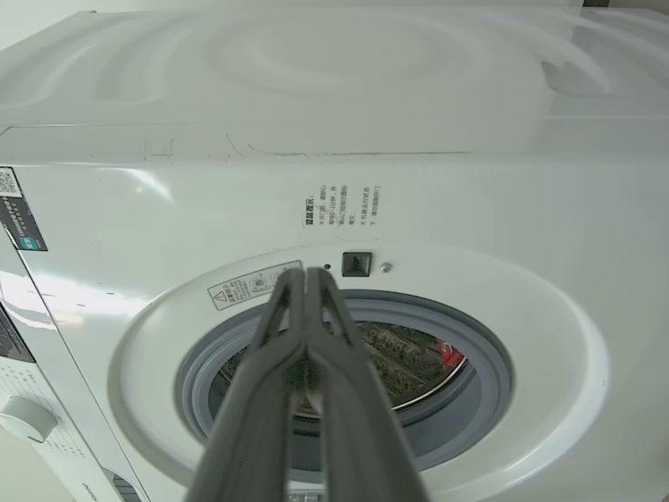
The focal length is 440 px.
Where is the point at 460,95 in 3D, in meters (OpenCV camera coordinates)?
(0.098, -0.122, 0.353)

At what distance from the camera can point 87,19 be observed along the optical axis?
0.59 m

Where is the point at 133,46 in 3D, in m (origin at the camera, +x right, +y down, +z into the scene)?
(-0.220, -0.225, 0.466)

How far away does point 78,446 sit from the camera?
0.46 metres

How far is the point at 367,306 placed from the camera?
365 millimetres

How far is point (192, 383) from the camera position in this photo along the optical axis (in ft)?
1.37

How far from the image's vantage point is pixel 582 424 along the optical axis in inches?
18.46

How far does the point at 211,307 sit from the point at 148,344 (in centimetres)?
7.5

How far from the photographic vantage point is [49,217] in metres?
0.28

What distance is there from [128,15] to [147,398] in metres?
0.54

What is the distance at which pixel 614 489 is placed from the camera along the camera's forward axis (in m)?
0.58

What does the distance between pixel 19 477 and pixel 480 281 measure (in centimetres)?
153.6

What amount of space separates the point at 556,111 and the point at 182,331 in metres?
0.34

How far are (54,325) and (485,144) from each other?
34.9cm

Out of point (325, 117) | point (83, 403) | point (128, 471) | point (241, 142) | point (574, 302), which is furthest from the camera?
point (128, 471)

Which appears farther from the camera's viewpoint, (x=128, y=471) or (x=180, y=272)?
(x=128, y=471)

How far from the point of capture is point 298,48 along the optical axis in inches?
18.27

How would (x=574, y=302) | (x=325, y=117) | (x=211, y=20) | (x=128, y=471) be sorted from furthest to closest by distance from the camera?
1. (x=211, y=20)
2. (x=128, y=471)
3. (x=574, y=302)
4. (x=325, y=117)

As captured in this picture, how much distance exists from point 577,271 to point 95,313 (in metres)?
0.36

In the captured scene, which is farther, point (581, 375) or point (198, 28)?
point (198, 28)

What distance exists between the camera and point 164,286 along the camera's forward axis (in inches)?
12.43

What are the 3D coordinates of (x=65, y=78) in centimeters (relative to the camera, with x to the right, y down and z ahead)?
(-23.8, -15.4, 37.1)

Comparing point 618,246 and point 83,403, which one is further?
point 83,403
